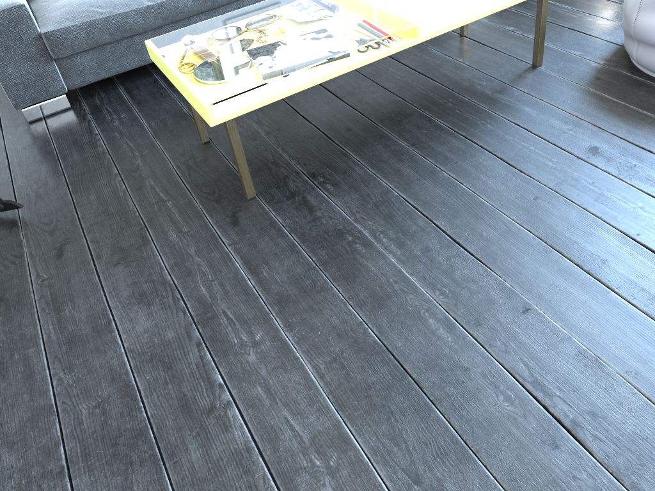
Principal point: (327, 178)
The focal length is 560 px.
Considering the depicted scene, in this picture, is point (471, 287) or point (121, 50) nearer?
point (471, 287)

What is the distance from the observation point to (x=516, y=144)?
1.82m

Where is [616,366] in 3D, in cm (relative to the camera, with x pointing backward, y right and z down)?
(-117, 60, 39)

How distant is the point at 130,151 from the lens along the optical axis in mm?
2126

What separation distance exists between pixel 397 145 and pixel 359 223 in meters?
0.40

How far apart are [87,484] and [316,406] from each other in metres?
0.48

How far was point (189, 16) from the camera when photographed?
256 cm

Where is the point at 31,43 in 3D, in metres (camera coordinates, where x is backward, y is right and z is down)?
(-2.28, -1.20, -0.54)

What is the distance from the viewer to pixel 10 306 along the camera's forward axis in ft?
5.11

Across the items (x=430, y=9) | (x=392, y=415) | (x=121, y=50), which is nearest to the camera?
(x=392, y=415)

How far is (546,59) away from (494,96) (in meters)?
0.35

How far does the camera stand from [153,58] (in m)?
1.90

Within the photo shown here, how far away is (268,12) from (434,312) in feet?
35.0

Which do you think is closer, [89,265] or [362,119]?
[89,265]

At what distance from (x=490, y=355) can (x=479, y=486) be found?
0.29 metres

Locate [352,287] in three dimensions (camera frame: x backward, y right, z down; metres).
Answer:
(-1.43, 0.06, 0.28)

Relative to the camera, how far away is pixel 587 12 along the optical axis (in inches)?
99.4

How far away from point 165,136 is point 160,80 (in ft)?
1.72

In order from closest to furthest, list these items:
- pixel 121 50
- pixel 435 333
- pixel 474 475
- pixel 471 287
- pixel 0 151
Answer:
pixel 474 475 → pixel 435 333 → pixel 471 287 → pixel 0 151 → pixel 121 50

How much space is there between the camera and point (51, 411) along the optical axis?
127 centimetres

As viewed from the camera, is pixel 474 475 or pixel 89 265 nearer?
pixel 474 475

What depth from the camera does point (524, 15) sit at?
2.60 m

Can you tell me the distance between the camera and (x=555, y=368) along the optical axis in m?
1.18
